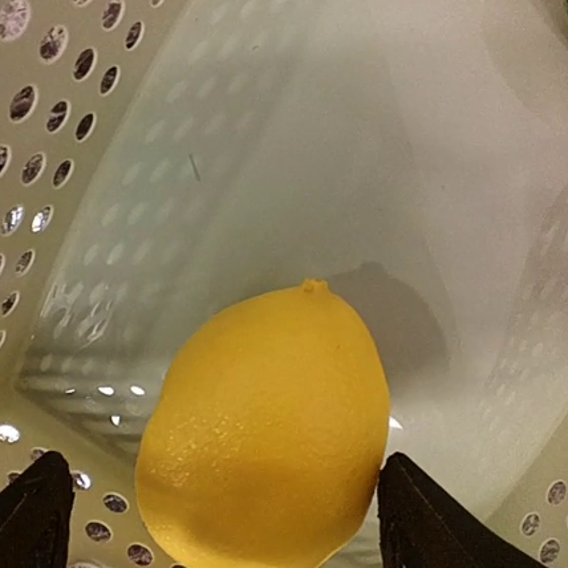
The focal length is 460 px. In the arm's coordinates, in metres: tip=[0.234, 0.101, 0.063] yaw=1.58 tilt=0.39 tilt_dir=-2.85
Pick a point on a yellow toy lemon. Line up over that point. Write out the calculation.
Yellow toy lemon: pixel (264, 442)
Going straight down, the gripper lands at: (225, 481)
Offset right in the image ≈ 0.009 m
Offset up in the image ≈ 0.013 m
Image right, in the arm's axes = (cos(yaw), sin(yaw)) = (cos(1.58), sin(1.58)) = (-0.009, 1.000)
Image up, in the arm's axes = (-sin(yaw), cos(yaw)) = (-1.000, -0.009)
Move = offset right × image right + offset up × image up = 0.009 × (-0.009, 1.000) + 0.013 × (-1.000, -0.009) = (-0.013, 0.009) m
Goal = tip + move = (0.234, 0.101) + (-0.013, 0.009) = (0.221, 0.110) m
Distance to move = √((-0.013)² + 0.009²) = 0.016 m
Lined up already (within 0.02 m)? 0.016 < 0.02, so yes
